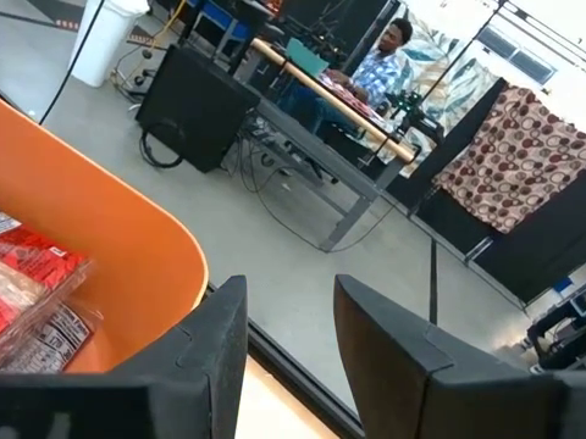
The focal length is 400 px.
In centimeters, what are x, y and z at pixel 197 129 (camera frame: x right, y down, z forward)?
(-54.8, -51.0, 220.1)

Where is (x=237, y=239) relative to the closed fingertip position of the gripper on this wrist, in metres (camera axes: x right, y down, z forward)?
(-0.297, 0.087, 1.951)

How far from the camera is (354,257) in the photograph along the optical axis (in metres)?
2.761

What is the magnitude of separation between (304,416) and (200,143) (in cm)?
205.2

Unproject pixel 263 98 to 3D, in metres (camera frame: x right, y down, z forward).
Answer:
(-0.191, -0.752, 2.435)

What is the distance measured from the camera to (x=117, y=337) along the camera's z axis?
27.6 centimetres

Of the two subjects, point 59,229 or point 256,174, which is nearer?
point 59,229

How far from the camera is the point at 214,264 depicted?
1.795 meters

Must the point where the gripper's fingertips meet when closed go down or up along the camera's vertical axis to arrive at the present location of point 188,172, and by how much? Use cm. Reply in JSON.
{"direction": "up", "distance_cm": 29.8}

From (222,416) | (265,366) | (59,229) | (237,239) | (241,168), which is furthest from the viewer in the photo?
(241,168)

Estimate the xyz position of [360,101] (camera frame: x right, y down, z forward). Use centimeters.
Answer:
(40.6, -71.9, 245.2)

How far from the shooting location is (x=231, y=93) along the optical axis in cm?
211.4

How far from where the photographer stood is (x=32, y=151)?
0.810ft

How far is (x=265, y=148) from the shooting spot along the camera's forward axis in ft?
8.787

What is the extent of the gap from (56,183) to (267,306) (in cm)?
161.2

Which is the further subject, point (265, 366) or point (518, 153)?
point (518, 153)

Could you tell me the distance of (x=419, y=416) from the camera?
6.4cm

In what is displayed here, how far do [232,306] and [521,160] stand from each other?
10.852ft

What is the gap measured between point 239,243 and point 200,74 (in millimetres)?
930

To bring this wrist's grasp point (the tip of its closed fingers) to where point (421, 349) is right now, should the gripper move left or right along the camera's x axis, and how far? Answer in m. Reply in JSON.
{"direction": "right", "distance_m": 0.021}

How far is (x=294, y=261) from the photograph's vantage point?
88.57 inches

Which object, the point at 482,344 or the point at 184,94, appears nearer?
the point at 184,94

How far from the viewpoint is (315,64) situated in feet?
7.962

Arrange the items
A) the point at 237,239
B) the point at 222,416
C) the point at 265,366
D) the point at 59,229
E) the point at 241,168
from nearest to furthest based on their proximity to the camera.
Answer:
the point at 222,416 → the point at 59,229 → the point at 265,366 → the point at 237,239 → the point at 241,168

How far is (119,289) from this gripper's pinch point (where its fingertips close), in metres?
0.205

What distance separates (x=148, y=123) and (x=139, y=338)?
2.167 metres

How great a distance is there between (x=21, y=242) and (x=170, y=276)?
0.094m
